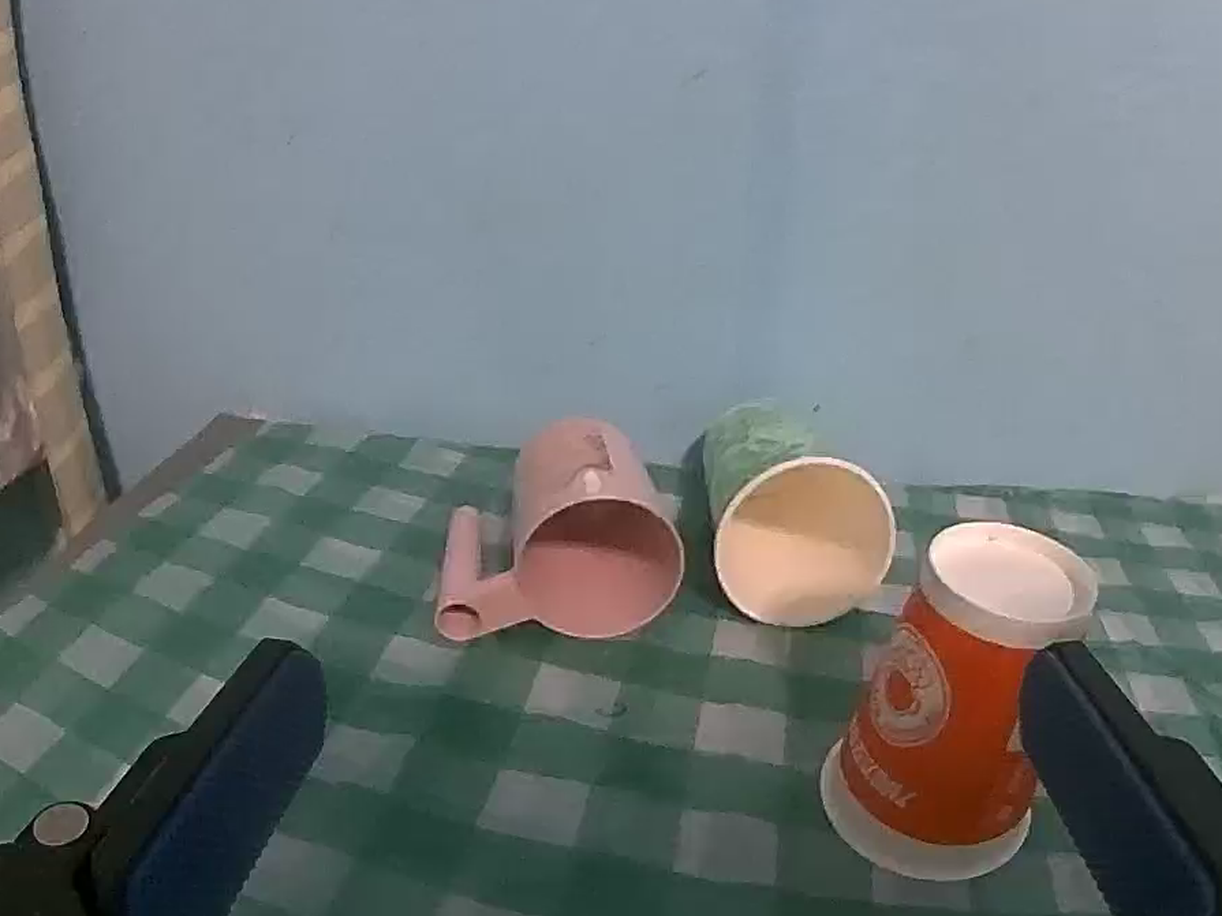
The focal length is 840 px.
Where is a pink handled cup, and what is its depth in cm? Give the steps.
Pixel: (593, 537)
Edge pixels: (555, 424), (561, 633)
Apparent span = √((561 − 555)² + (633 − 424)²) = 209 px
Physical span ≈ 10.3 cm
Distance = focal length × physical span ÷ apparent span = 840 × 10.3 ÷ 209 = 41.4 cm
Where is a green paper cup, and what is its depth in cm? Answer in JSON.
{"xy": [798, 518], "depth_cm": 41.3}
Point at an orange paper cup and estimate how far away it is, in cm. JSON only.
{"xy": [927, 782], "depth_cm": 24.8}
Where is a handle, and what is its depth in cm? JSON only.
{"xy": [479, 604], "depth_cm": 35.6}
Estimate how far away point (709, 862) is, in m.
0.259
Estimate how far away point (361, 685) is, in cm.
32.1
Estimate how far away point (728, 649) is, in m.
0.373
